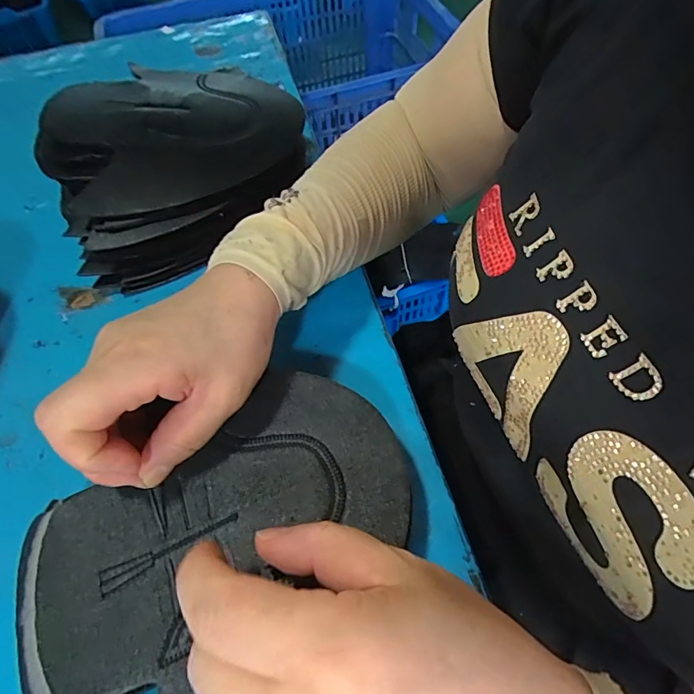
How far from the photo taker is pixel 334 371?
305 mm

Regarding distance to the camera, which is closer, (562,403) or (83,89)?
(562,403)

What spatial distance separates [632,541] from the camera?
6.20 inches

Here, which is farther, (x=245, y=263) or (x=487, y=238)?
(x=245, y=263)

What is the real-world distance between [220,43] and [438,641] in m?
0.65

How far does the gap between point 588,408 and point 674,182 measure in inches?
3.18

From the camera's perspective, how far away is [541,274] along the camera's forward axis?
0.603ft

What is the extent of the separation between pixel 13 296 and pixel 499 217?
14.35 inches

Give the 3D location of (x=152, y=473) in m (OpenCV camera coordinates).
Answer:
(-0.092, 0.060, 0.213)

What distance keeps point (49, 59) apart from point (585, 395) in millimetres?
685

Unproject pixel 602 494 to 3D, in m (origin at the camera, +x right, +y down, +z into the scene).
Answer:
(0.093, 0.054, 0.165)

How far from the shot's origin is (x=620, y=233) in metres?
0.16

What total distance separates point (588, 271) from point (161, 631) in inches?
9.02

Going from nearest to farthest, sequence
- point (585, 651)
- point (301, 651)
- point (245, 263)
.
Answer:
point (301, 651)
point (245, 263)
point (585, 651)

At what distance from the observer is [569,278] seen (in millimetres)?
175

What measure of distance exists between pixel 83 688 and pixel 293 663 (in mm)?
121

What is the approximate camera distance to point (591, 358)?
16.9 centimetres

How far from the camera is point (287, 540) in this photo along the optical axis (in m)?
0.17

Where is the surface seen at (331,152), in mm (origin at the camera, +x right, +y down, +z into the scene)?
(-10, -130, 302)

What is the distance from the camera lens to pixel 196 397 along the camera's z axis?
0.21 metres

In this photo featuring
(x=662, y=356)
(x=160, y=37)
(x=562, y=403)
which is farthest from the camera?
(x=160, y=37)

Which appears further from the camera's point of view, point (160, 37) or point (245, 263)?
point (160, 37)

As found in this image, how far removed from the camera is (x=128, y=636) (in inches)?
7.64
